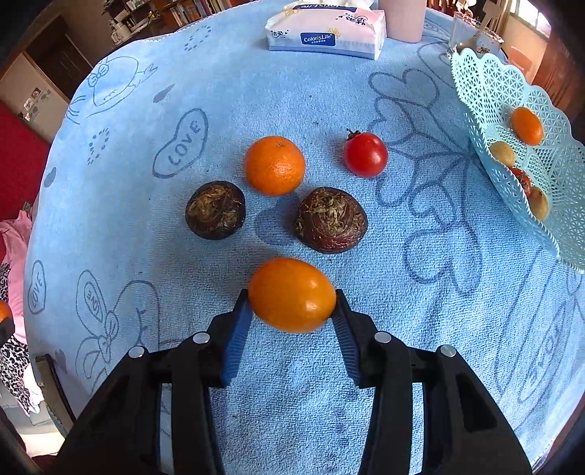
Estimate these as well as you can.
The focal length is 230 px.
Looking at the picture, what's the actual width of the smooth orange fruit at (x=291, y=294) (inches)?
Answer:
roughly 1.7 inches
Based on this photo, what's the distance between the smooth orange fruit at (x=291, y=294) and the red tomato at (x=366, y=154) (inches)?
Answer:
roughly 3.6 inches
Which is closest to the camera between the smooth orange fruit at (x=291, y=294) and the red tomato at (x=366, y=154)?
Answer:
the smooth orange fruit
